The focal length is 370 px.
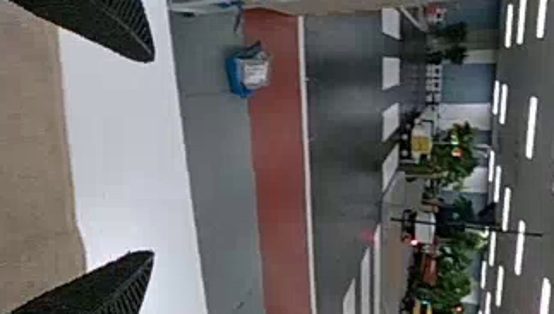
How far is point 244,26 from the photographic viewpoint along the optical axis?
2.171m

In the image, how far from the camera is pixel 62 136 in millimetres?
338

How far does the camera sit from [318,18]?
3301 mm

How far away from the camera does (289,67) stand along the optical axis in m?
2.776

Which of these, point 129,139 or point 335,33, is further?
point 335,33

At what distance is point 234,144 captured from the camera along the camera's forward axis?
2124 millimetres

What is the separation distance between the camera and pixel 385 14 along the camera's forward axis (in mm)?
6184

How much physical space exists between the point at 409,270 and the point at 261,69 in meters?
9.475

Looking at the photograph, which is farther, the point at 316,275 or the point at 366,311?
the point at 366,311

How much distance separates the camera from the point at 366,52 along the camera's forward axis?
5023 mm

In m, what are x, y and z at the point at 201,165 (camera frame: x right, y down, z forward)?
(-0.367, 0.042, 1.858)

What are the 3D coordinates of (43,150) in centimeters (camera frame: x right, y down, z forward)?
(-19.5, -0.6, 32.3)

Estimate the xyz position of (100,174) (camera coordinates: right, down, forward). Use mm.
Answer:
(-172, 17, 375)

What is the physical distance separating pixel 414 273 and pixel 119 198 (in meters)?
11.223

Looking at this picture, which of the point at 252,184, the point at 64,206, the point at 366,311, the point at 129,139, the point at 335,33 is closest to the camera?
the point at 64,206

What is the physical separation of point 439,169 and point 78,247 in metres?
8.874

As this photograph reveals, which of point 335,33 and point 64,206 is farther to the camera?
point 335,33

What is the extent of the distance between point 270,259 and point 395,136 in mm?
5779

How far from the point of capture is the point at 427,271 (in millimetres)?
10319

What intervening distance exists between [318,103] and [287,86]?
70.4cm

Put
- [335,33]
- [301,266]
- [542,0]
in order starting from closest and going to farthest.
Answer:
[301,266], [335,33], [542,0]

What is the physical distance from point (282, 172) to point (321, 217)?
40.70 inches

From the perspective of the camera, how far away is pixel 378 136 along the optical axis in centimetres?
599.6
